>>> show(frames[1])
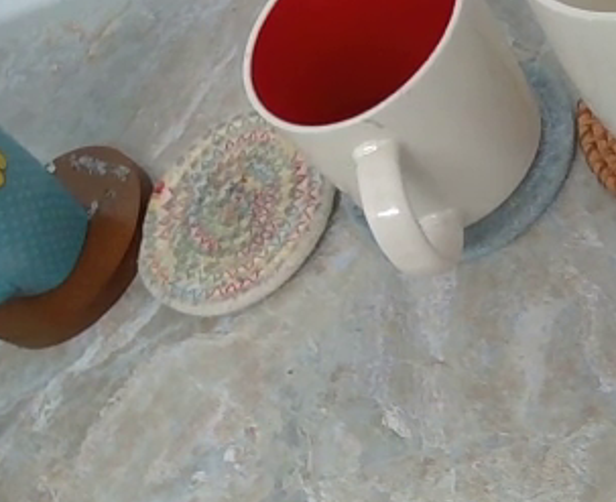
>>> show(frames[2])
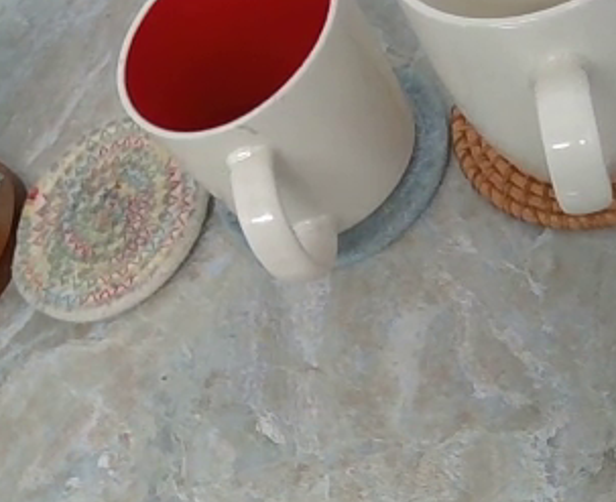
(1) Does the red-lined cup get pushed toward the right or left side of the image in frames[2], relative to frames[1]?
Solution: Left
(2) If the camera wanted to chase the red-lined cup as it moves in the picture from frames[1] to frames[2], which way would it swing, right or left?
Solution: Left
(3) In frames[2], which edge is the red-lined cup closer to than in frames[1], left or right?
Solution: Left
